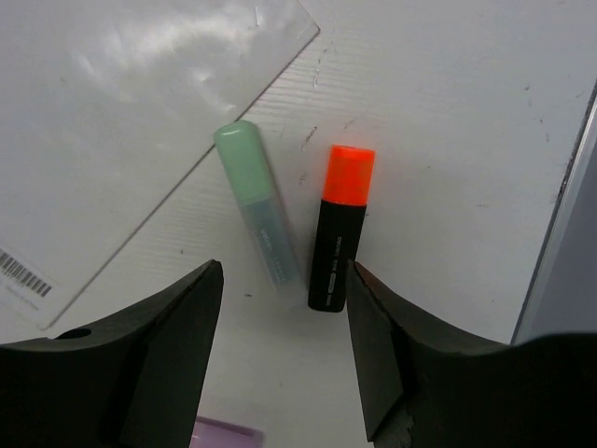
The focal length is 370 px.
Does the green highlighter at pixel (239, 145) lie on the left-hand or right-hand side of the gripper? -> left
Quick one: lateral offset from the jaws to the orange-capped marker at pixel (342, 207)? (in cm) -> right: 3.1 cm
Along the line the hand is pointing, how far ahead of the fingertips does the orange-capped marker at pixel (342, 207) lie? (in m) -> 0.063 m
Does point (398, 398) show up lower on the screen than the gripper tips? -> yes
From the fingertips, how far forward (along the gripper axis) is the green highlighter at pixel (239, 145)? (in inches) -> 3.2 in
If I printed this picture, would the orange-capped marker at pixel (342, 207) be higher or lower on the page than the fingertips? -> higher
